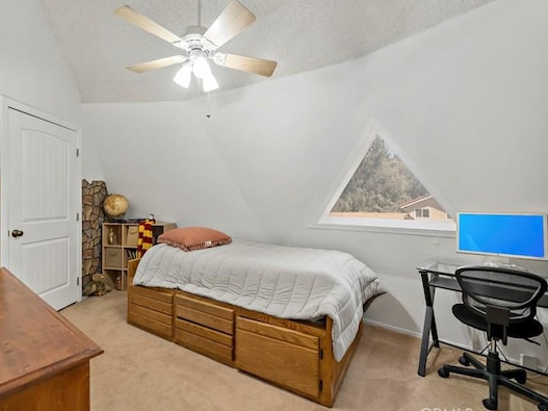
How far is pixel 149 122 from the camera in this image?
11.6 ft

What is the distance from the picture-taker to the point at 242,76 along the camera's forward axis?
280 cm

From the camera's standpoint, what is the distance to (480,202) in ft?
8.23

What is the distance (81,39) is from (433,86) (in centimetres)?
318

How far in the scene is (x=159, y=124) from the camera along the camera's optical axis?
350 cm

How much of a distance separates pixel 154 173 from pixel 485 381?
3921mm

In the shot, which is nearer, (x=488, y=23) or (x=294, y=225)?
(x=488, y=23)

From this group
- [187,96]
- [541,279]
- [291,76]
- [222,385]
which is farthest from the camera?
[187,96]

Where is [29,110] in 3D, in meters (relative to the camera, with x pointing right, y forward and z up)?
(-2.40, 2.84, 0.93)

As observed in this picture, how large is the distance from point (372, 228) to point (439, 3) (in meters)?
1.87

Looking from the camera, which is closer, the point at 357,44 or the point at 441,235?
the point at 357,44

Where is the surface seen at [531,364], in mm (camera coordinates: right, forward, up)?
(1904, 2401, -1180)

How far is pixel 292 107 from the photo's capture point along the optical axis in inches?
110

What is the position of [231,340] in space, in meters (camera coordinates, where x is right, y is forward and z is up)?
(-0.33, 2.31, -1.02)

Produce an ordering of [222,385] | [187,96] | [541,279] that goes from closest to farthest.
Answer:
[541,279], [222,385], [187,96]

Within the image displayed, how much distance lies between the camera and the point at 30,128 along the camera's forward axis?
2874mm

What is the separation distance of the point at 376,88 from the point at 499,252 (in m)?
1.52

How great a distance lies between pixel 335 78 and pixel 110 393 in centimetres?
283

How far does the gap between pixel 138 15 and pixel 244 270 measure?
5.89 ft

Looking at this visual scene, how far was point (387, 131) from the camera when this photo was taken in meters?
2.60

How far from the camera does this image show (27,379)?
2.30 ft

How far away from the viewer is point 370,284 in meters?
2.79

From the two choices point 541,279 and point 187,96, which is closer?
point 541,279
